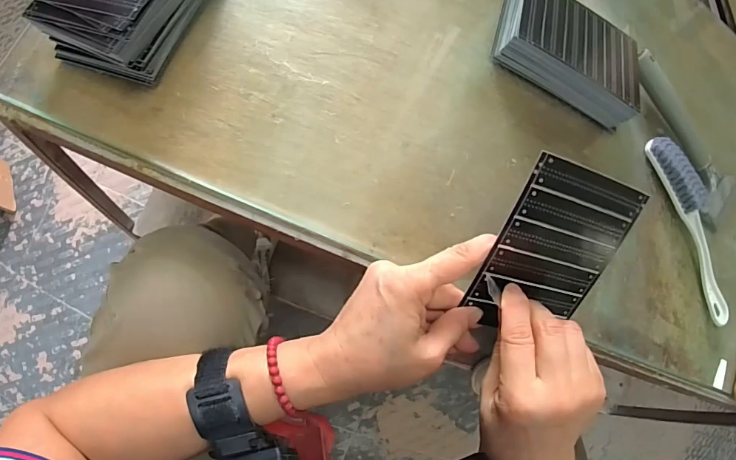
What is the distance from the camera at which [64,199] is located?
0.954 metres

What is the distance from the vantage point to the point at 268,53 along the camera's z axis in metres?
0.321

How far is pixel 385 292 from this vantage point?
0.847 ft

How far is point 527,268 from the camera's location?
28.5cm

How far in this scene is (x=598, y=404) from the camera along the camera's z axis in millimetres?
238

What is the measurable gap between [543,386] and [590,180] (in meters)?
0.121

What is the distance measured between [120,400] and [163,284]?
89mm

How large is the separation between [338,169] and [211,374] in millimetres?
161

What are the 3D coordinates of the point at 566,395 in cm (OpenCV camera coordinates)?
(11.3, 9.2, 22.5)

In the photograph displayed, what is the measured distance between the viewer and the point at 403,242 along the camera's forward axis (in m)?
0.312

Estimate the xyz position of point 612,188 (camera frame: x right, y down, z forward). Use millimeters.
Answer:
(153, -24, 253)

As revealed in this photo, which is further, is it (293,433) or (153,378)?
(293,433)

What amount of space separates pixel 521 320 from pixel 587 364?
51 millimetres

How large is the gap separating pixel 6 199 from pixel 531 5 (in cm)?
120.0

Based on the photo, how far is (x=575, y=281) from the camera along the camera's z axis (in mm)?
295

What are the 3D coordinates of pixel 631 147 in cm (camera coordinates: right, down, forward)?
(26.3, -7.8, 39.1)

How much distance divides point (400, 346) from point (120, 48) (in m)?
0.251

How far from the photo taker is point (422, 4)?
36.8 centimetres

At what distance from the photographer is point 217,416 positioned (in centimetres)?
24.7
